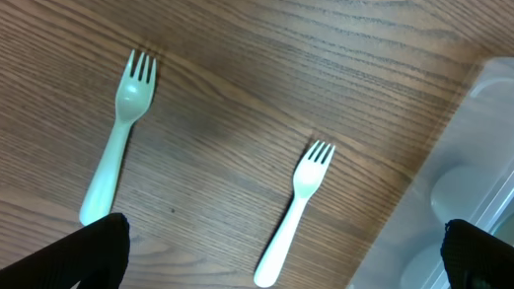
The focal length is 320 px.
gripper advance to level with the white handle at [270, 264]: 136 mm
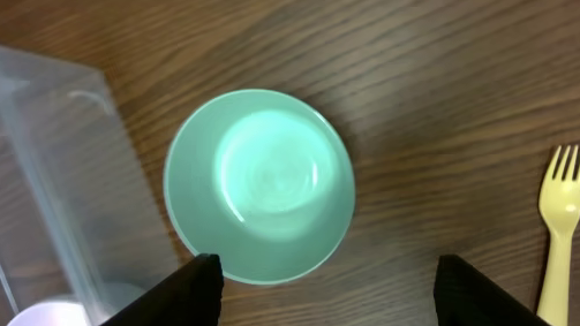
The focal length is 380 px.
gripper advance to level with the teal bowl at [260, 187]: 164 mm
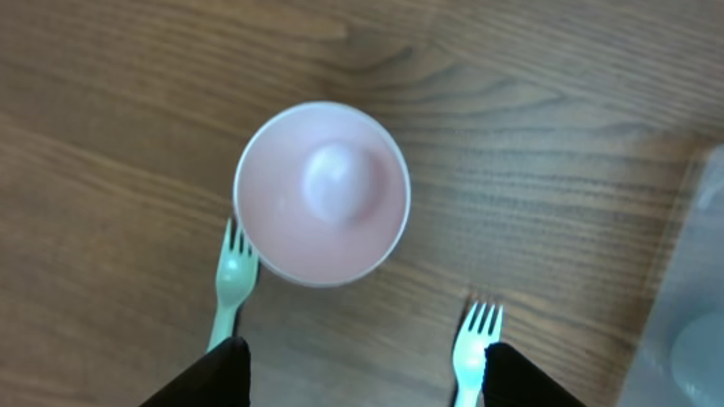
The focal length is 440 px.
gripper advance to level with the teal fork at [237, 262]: 158 mm
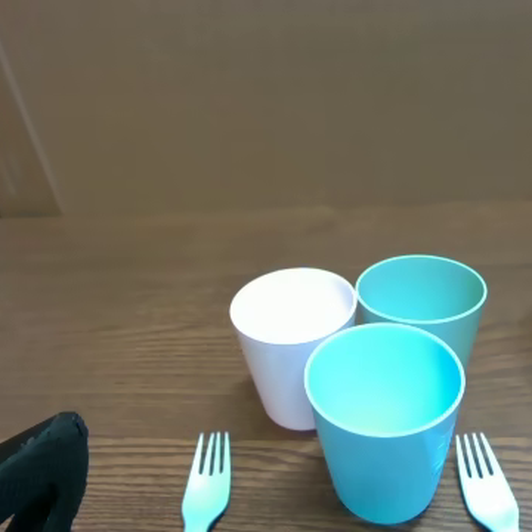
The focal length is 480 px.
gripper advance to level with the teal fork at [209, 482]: 121 mm
